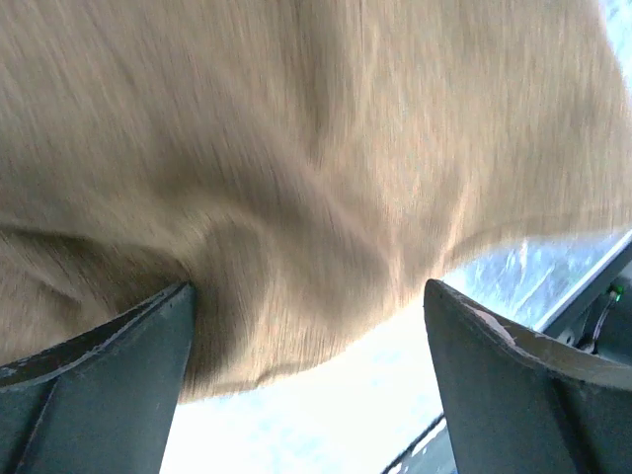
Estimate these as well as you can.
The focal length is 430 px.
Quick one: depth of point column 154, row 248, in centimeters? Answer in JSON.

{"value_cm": 14.0}

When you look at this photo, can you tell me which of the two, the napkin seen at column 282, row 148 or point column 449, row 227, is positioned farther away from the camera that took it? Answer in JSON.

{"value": "point column 449, row 227"}

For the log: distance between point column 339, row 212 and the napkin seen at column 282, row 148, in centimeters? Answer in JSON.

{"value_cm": 3.6}

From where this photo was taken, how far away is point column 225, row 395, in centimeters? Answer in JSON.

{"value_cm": 17.4}

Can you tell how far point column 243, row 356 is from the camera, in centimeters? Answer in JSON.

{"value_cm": 16.2}

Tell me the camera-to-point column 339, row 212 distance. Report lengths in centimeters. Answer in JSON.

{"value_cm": 17.0}

